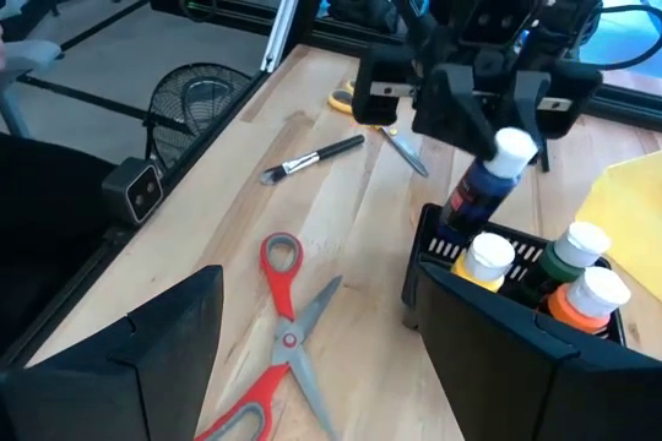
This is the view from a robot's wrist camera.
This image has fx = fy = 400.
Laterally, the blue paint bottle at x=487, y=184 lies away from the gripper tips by 12.5 cm to the right.
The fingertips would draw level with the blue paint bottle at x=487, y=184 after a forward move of 16.8 cm.
